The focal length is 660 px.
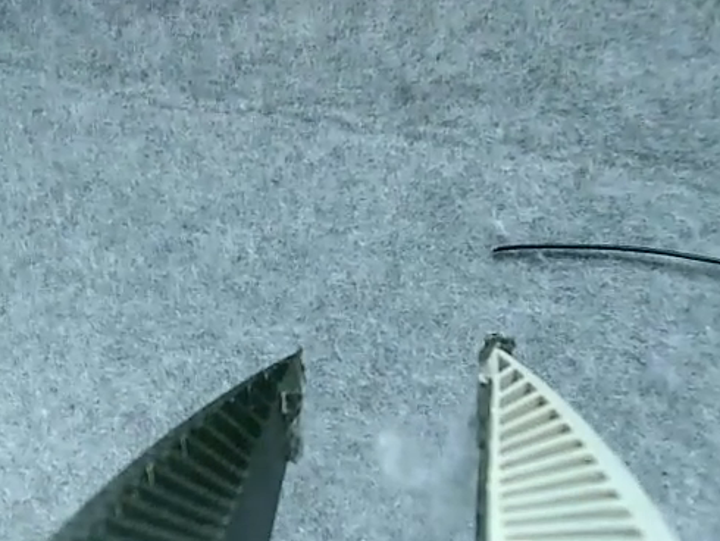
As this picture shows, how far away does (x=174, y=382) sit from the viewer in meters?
0.254

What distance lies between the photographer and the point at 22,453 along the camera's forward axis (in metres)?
0.276

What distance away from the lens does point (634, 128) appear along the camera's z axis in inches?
8.18

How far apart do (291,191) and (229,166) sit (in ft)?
0.090

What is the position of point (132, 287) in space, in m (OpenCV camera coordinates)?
(-0.091, 0.007, 0.260)

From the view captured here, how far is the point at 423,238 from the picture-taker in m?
0.226

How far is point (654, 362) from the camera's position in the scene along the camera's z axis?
20.5 cm

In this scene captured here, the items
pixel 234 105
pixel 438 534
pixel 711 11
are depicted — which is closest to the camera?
pixel 711 11

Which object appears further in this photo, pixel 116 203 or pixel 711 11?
pixel 116 203

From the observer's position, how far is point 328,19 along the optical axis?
23.7cm

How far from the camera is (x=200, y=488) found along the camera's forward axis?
0.318 feet

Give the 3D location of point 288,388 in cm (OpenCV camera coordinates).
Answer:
(-1.4, 2.3, 12.7)

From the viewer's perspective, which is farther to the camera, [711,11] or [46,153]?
[46,153]

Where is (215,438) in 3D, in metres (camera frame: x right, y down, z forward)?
(-0.024, 0.028, 0.108)

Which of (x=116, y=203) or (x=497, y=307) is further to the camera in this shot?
(x=116, y=203)

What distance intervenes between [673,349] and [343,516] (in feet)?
0.398

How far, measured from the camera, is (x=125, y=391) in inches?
10.28

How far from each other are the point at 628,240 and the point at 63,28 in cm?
23.2

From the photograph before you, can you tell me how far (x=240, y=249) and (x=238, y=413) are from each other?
13.7 centimetres

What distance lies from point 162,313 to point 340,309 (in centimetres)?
7.4

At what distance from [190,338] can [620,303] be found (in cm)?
15.2

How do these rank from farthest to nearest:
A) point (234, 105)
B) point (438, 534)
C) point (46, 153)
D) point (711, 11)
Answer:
point (46, 153) > point (234, 105) > point (438, 534) > point (711, 11)

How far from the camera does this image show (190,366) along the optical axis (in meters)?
0.252
